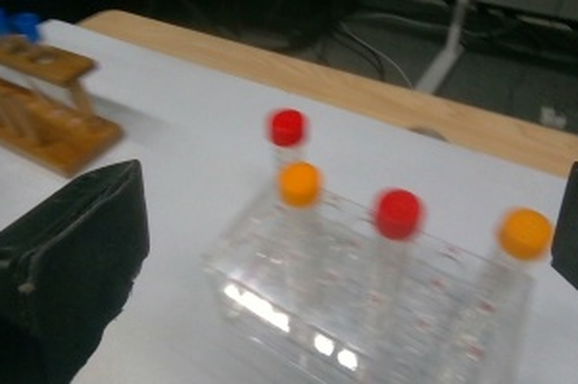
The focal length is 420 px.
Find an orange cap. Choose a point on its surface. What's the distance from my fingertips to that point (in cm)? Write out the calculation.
Where the fingertips would meet: pixel (339, 177), depth ≈ 11.2 cm
Orange cap: pixel (527, 231), depth ≈ 17.1 cm
Forward = object depth - fingertip depth = 17.1 - 11.2 = 5.9 cm
Right of the fingertips ≈ 8.2 cm
Down from the fingertips ≈ 2.6 cm
Total distance = sqrt(forward^2 + right^2 + down^2) = sqrt(5.9^2 + 8.2^2 + 2.6^2) = 10.4 cm
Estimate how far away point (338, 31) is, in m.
1.901
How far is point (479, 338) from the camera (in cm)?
18.7
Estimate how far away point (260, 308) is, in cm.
22.9
